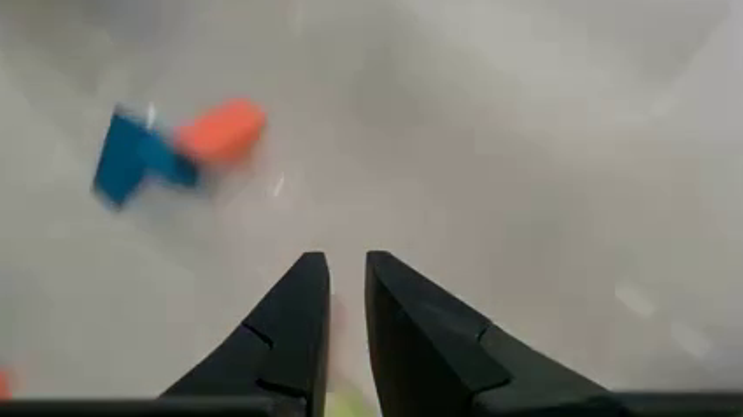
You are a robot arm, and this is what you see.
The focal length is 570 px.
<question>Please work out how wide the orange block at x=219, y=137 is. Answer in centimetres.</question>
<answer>It's about 5.3 centimetres across.</answer>
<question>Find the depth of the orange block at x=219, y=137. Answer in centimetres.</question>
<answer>That's 33.3 centimetres.</answer>
